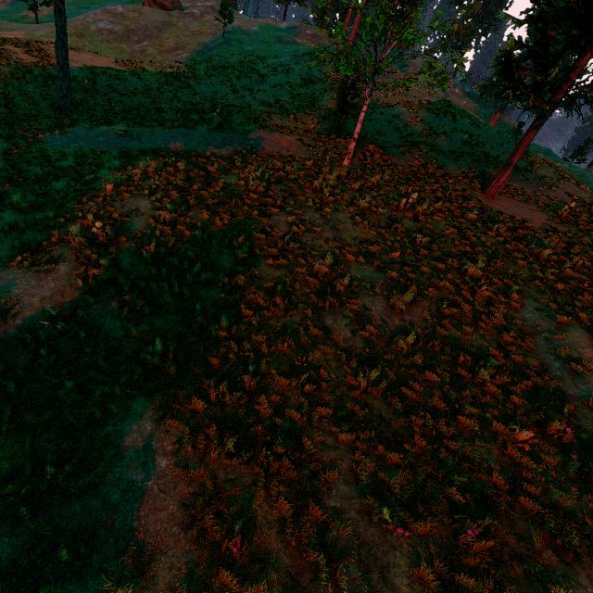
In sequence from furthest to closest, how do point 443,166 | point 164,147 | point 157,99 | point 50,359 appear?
point 157,99 > point 443,166 > point 164,147 > point 50,359

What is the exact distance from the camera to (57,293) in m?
7.18

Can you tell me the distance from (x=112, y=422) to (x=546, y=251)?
517 inches

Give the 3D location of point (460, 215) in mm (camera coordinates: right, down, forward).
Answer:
(6466, -3187, 11656)

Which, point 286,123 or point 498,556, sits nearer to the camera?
point 498,556

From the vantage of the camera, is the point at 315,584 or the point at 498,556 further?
the point at 498,556

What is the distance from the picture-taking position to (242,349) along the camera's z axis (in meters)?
6.50

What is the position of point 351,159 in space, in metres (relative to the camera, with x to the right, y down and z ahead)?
(2.86, -7.09, 15.38)

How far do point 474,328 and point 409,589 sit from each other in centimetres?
541

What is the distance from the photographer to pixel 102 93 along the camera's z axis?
817 inches

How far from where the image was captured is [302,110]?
2117cm

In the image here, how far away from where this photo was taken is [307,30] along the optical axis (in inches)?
1555

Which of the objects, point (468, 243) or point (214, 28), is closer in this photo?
point (468, 243)

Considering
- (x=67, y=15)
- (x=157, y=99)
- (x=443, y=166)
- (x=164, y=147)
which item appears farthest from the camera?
(x=67, y=15)

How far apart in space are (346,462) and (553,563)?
3.12m

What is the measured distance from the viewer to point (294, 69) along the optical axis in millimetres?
26844

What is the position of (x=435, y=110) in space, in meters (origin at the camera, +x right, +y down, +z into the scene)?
(11.21, -14.93, 23.83)

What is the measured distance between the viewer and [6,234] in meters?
9.30

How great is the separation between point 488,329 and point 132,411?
26.8 feet

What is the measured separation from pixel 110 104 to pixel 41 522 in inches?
966

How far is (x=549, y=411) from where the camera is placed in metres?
5.76

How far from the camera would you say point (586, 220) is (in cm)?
1429

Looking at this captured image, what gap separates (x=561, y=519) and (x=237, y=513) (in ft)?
16.2
